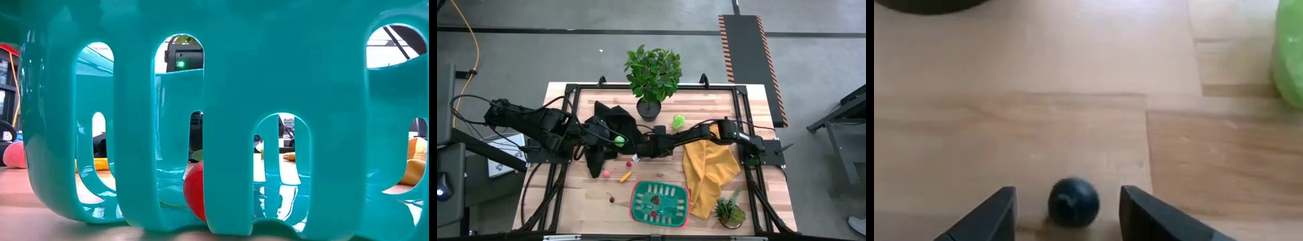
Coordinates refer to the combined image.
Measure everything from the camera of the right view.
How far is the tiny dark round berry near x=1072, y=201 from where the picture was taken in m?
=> 0.105
